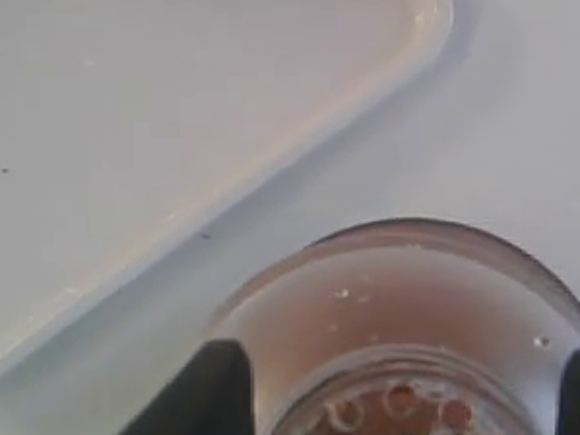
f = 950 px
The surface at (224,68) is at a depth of 13.8 inches.
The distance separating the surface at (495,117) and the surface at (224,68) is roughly 3.9 inches.
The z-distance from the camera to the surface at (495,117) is 13.3 inches.
